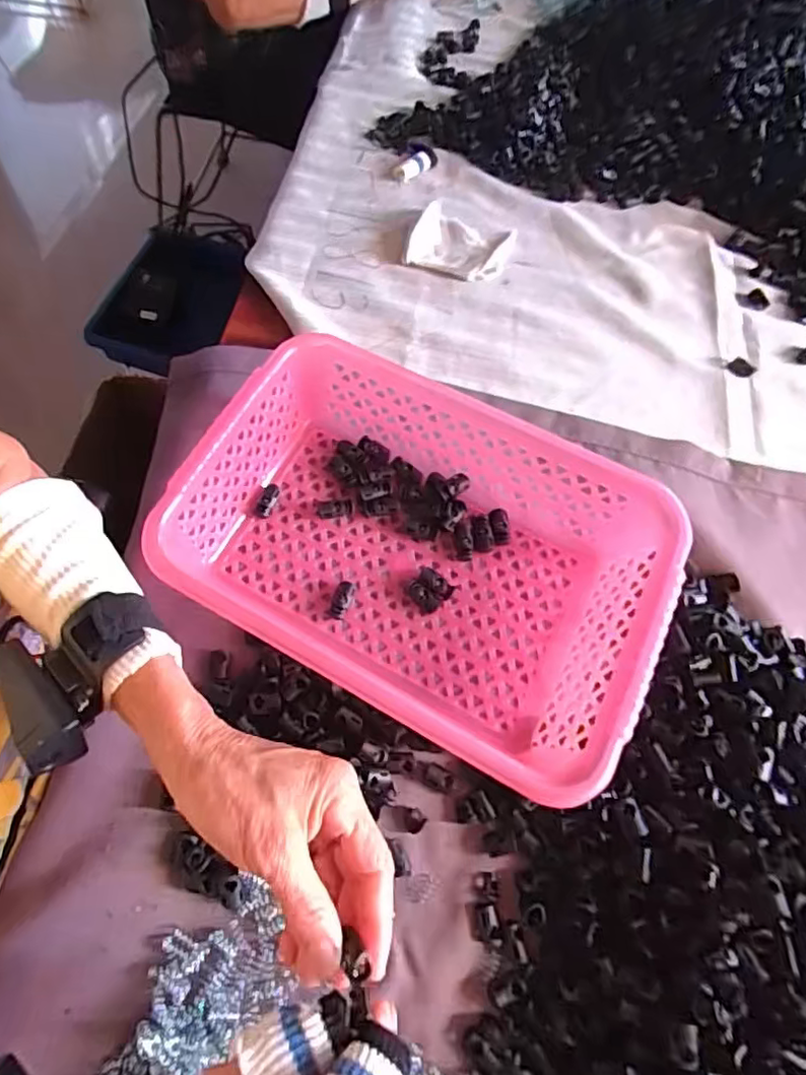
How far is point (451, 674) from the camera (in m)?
0.381
